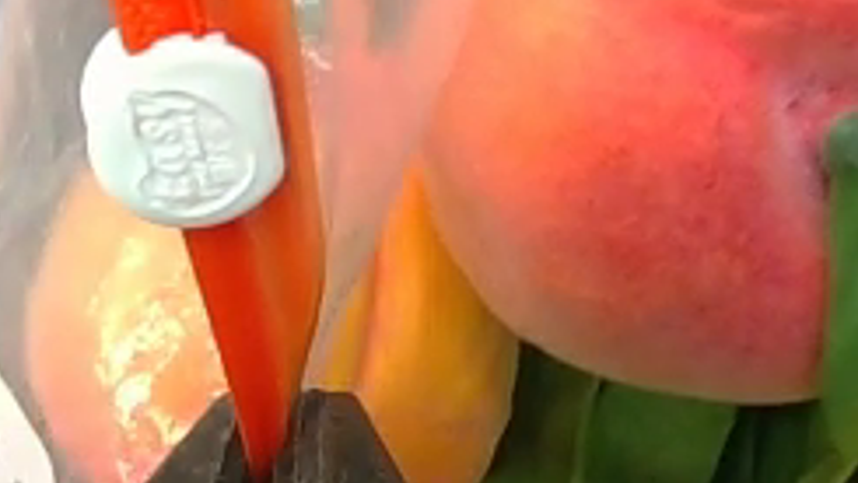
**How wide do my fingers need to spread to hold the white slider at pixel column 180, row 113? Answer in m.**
I'd estimate 0.014m.

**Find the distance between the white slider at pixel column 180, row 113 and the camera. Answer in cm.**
10.1cm, roughly.

